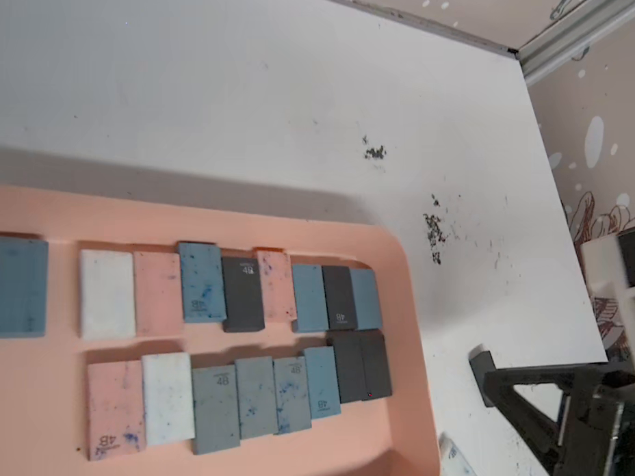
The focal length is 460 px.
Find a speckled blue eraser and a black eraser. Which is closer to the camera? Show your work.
Speckled blue eraser: at (15, 266), depth ≈ 22.1 cm
Black eraser: at (243, 288), depth ≈ 29.3 cm
Comparison: 22.1 < 29.3
Closer: speckled blue eraser
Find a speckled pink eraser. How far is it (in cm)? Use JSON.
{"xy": [115, 394], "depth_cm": 23.5}
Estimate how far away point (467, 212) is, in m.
0.491
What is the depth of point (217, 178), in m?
0.311
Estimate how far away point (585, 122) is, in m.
0.666
